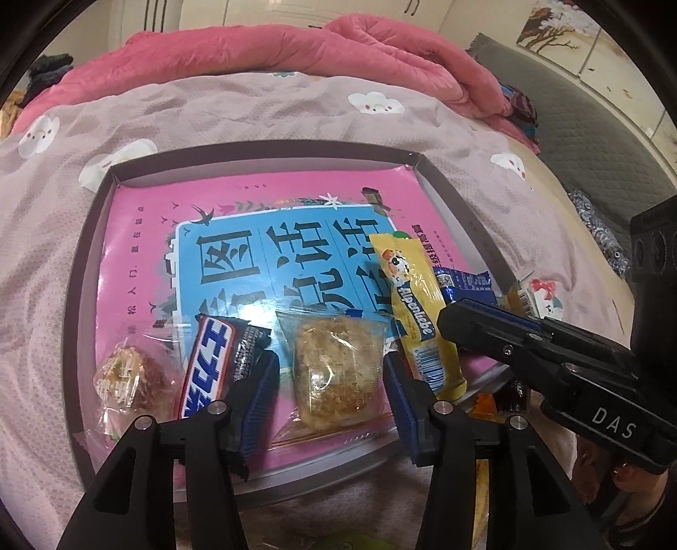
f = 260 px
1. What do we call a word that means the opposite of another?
An antonym
2. How far is it from the round cake @ (337, 372) over to the spot at (257, 223)? Answer in metres.
It comes to 0.120 meters.
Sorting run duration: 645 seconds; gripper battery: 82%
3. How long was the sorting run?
The sorting run lasted 645 seconds.
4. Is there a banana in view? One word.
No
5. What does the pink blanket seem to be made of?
Soft fabric
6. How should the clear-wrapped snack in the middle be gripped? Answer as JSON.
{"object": "clear-wrapped snack", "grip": "gentle, by the sides", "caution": "may crumble if squeezed"}
